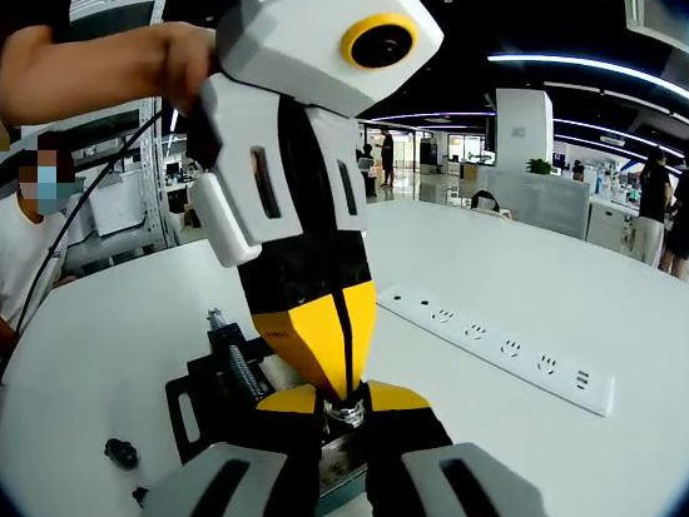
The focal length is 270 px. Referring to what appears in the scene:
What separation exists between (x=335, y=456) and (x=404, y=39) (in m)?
0.170

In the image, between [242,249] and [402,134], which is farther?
[402,134]

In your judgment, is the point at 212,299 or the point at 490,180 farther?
the point at 490,180

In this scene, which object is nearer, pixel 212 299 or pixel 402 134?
pixel 212 299

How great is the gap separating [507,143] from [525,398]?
4.587 metres

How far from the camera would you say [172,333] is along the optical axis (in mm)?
241

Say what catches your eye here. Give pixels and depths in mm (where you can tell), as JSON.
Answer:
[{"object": "vise", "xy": [233, 362], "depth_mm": 165}, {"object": "glass vial", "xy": [343, 414]}]

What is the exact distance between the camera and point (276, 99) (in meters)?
0.086

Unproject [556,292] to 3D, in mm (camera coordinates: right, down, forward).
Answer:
(309, 49, 292)

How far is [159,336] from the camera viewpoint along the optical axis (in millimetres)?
234

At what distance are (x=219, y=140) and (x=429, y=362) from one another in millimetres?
218

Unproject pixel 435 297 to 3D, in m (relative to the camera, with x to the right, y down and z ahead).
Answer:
(0.111, 0.048, 0.309)

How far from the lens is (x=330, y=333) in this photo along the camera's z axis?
9.4 centimetres

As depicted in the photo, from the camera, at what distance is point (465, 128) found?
4.690 m

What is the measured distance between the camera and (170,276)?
383 millimetres

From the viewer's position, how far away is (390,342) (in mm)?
237

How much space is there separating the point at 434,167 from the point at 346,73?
18.643 feet

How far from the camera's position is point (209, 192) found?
0.072 metres
